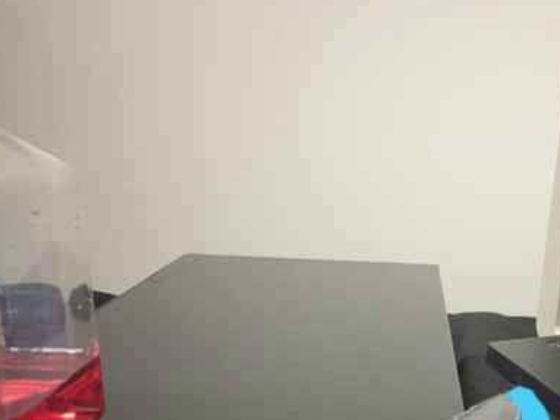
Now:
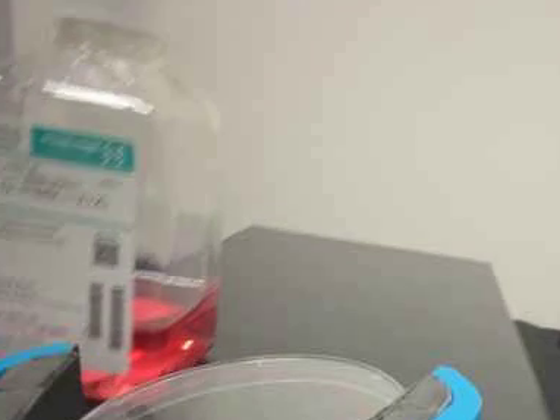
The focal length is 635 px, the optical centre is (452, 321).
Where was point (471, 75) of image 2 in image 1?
[410, 67]
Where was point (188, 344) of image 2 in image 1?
[69, 416]
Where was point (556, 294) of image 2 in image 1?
[523, 281]
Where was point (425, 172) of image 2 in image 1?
[376, 171]
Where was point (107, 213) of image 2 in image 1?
out of view
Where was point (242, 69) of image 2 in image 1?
[174, 86]
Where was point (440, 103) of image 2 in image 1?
[382, 99]
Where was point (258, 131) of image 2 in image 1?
[199, 147]
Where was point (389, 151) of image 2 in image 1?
[335, 154]
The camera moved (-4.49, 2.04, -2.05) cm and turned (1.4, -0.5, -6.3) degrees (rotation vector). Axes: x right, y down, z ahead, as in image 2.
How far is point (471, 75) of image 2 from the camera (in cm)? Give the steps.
Same point in image 1: (410, 67)
Lens distortion: small
Without the rotation = (410, 67) rotated by (-1.4, 0.5, 6.3) degrees = (443, 82)
Disparity in x = 443 − 471 = -28 px
Pixels from centre = 443 − 452 = -9 px
Depth = (focal length × move right − pixels from centre × move ahead) / disparity = (635 × (-4.49) − (-9) × (-2.05)) / (-28) = (-2851.15 − 18.45) / (-28) = -2869.6 / (-28) = 102.5 cm
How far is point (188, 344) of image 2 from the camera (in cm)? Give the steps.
Same point in image 1: (69, 416)
Lens distortion: too large to triangulate
Estimated depth ≈ 29.7 cm
